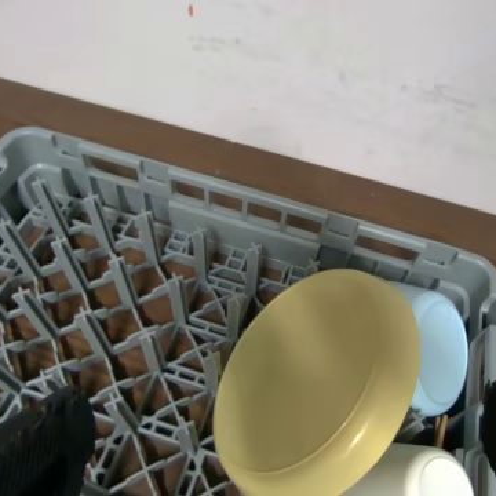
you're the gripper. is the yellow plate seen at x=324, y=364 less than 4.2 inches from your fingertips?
no

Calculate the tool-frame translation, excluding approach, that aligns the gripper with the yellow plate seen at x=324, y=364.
right 1.1 inches and down 5.2 inches

